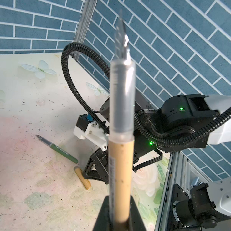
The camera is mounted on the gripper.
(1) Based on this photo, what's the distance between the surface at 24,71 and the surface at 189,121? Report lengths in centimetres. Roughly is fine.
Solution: 52 centimetres
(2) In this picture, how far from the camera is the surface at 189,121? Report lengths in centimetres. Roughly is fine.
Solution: 18 centimetres
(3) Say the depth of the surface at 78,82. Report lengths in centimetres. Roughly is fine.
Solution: 58 centimetres
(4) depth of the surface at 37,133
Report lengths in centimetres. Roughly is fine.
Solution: 35 centimetres
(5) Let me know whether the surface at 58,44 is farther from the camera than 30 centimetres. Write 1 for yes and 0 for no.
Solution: 1
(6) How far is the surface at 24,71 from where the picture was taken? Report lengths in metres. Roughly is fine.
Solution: 0.46 metres
